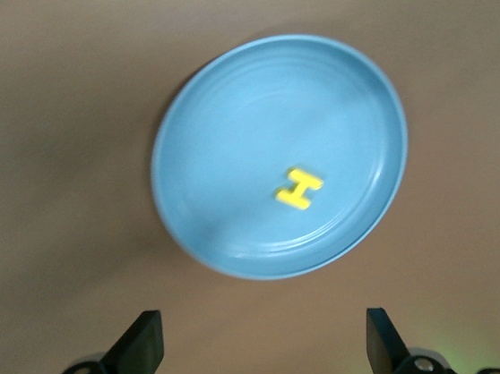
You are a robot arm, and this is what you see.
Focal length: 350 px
Up/down to aim the fingers at the blue plate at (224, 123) (camera frame): up
lateral correction for the blue plate (cm): left by 3.5
depth to the blue plate (cm): 25.1
